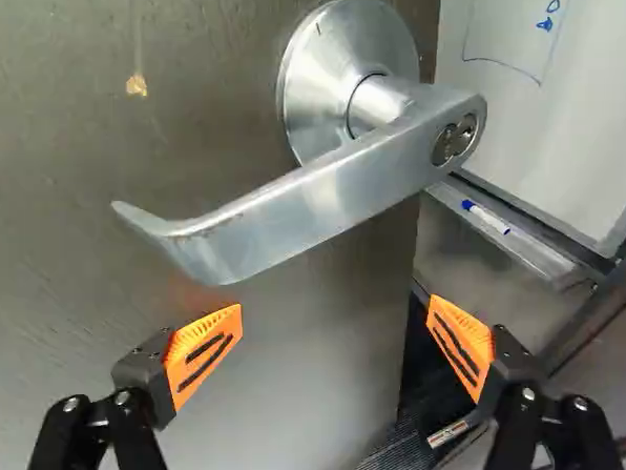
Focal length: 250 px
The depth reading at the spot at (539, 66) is 36.7 cm.
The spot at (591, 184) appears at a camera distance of 34.9 cm.
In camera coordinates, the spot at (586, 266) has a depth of 37.0 cm.
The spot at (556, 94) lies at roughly 35.8 cm from the camera.
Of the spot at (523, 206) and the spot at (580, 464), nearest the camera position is the spot at (580, 464).
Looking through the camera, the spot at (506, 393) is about 9.8 cm away.
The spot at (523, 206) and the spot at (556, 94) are 19.7 cm apart.
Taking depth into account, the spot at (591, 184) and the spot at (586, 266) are 13.2 cm apart.
